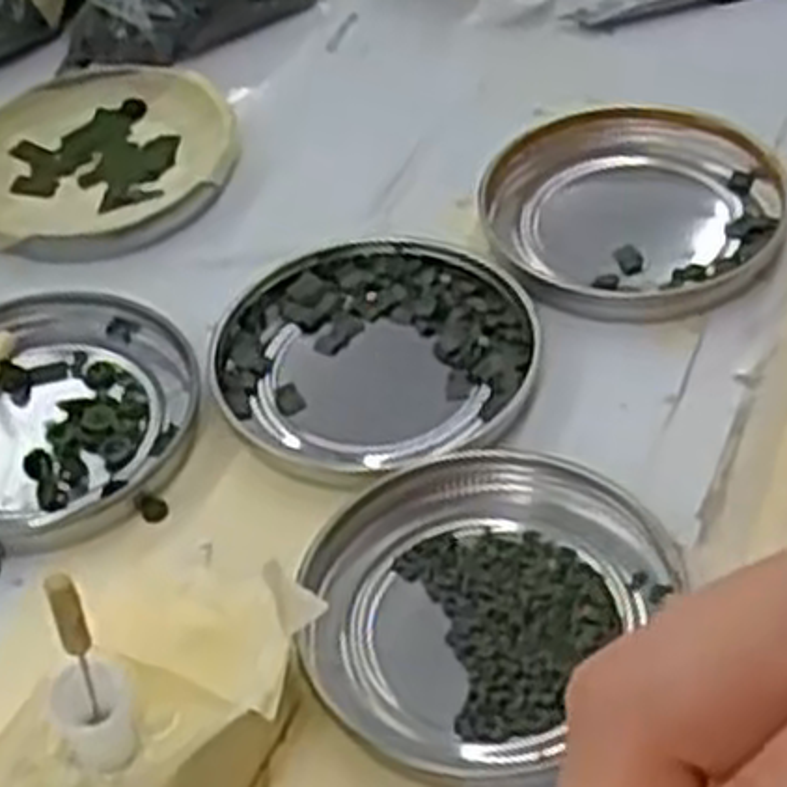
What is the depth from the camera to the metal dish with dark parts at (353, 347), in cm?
36.2
